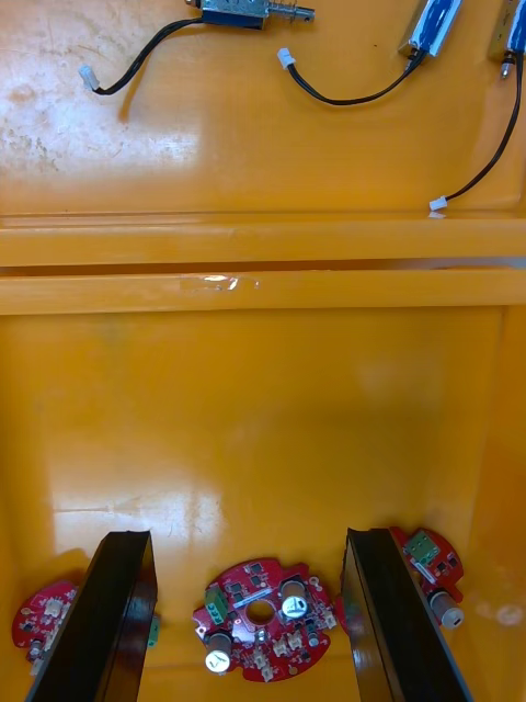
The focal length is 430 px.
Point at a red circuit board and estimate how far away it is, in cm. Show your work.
Location: (241, 586)
Endpoints: (232, 646), (318, 581)
Apparent span = sqrt((318 - 232)**2 + (646 - 581)**2) = 108 px
Actual span ~ 7.6 cm
Distance from the camera = focal length * actual span / apparent span = 430 * 7.6 / 108 = 30.3 cm
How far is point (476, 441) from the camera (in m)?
0.27
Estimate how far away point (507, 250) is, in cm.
17.1
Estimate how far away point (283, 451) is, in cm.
26.2
